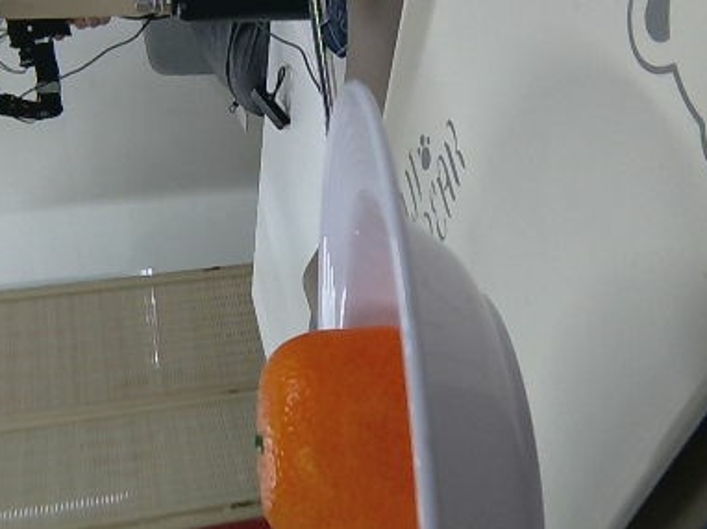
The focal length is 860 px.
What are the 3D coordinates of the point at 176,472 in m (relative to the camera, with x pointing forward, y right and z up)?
(2.094, -0.427, -0.503)

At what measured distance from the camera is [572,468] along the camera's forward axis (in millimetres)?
337

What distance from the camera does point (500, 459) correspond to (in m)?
0.16

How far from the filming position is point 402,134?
490 millimetres

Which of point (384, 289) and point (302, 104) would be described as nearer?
point (384, 289)

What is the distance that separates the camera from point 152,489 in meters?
2.06

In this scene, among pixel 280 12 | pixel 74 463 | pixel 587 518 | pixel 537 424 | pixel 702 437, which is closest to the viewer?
pixel 702 437

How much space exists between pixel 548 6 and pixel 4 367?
2219mm

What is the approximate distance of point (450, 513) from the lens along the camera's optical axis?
14.6cm

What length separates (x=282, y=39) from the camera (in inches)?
48.60

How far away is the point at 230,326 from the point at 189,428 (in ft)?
1.15

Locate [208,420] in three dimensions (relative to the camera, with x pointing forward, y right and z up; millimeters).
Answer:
(2210, -372, -400)

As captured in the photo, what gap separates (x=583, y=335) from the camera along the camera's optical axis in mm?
319

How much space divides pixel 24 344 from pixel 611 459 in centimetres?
224.4

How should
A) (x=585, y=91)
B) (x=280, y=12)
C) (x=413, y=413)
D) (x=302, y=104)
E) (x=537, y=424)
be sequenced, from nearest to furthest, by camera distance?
(x=413, y=413)
(x=585, y=91)
(x=537, y=424)
(x=280, y=12)
(x=302, y=104)

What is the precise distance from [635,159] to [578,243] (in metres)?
0.05

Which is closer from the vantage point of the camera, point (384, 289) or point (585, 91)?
point (384, 289)

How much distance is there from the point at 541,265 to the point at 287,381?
17.1 cm

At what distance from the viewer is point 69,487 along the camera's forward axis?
6.681 ft

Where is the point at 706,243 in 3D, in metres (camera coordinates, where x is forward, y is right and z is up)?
(0.249, 0.103, 0.006)

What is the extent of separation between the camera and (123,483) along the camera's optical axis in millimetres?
2060

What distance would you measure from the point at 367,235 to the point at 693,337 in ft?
0.34

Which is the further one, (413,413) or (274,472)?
(274,472)
